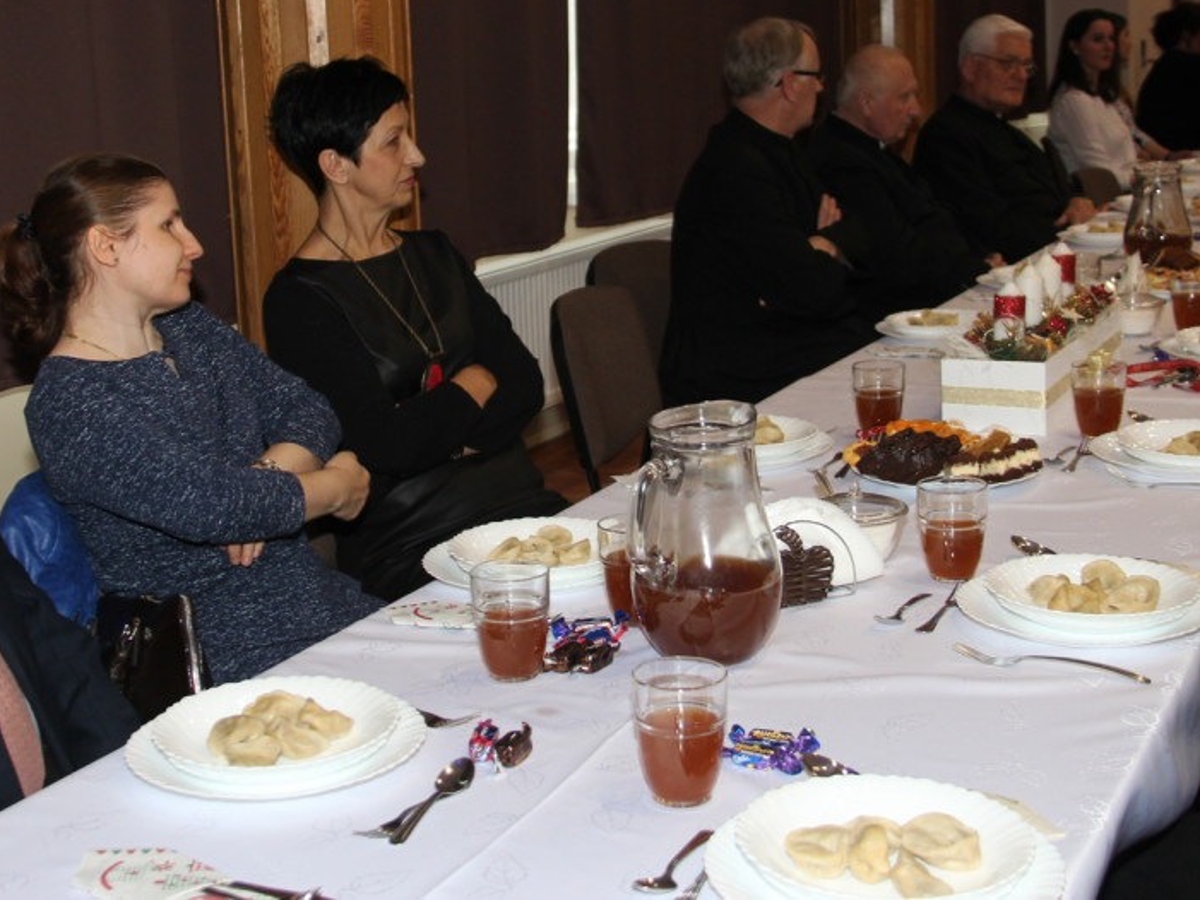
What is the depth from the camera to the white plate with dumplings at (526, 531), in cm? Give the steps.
Edges: (431, 573), (598, 559)
True size across the line of sight ≈ 19.6 cm
Apparent size = √((598 - 431)² + (573 - 559)²) = 168 px
Focal length ≈ 1500 px
Depth = focal length · true size / apparent size = 1500 · 19.6 / 168 = 175.0 cm
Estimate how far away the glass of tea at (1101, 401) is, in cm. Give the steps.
Edges: (1097, 354), (1100, 435)
True size across the line of sight ≈ 11.4 cm
Apparent size = √((1100 - 1097)² + (435 - 354)²) = 81 px
Depth = focal length · true size / apparent size = 1500 · 11.4 / 81 = 211.1 cm
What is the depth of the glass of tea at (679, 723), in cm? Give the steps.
Edges: (679, 656), (679, 808)
True size across the line of sight ≈ 11.5 cm
Apparent size = 808 - 656 = 152 px
Depth = focal length · true size / apparent size = 1500 · 11.5 / 152 = 113.5 cm
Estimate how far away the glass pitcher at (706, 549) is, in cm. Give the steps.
Edges: (707, 401), (722, 665)
True size across the line of sight ≈ 23.5 cm
Apparent size = √((722 - 707)² + (665 - 401)²) = 264 px
Depth = focal length · true size / apparent size = 1500 · 23.5 / 264 = 133.5 cm
